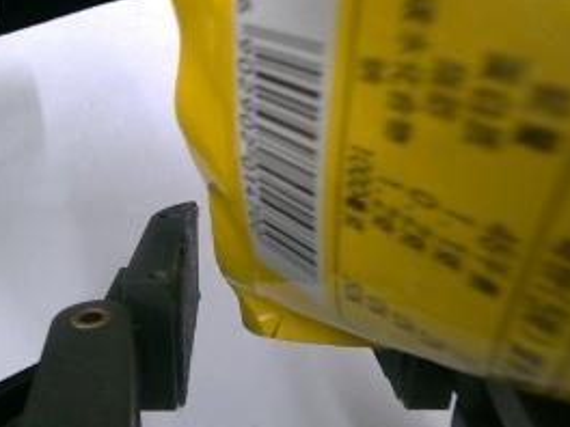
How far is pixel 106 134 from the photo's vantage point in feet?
0.828

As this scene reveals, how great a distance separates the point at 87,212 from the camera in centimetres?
21.8

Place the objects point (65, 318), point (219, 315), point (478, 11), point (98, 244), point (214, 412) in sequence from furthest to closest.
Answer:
1. point (98, 244)
2. point (219, 315)
3. point (214, 412)
4. point (65, 318)
5. point (478, 11)

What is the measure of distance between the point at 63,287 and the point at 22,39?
219 mm

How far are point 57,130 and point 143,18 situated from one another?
0.120 m

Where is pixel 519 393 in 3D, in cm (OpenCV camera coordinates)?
(2.9, 2.3, 6.2)

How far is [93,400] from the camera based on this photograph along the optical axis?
55mm

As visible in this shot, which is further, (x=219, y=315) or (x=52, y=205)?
(x=52, y=205)

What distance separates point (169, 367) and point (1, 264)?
0.543 ft

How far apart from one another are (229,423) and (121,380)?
0.357 ft

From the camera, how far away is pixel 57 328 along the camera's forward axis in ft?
0.218

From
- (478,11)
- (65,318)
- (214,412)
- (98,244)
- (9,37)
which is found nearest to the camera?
(478,11)

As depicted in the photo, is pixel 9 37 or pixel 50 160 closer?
pixel 50 160

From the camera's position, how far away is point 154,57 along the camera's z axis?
29.7 centimetres

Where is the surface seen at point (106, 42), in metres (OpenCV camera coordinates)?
(-0.122, -0.118, 0.311)

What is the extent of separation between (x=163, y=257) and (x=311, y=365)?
0.335 feet

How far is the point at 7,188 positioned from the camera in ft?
0.755

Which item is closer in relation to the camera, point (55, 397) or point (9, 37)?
point (55, 397)

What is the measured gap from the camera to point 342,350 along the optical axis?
172 mm

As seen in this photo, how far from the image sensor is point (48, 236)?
8.26 inches

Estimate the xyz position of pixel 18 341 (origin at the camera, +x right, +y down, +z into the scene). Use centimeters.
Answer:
(-10.6, 5.1, 17.7)

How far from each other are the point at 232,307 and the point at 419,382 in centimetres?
11.0

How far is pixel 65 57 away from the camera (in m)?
0.302
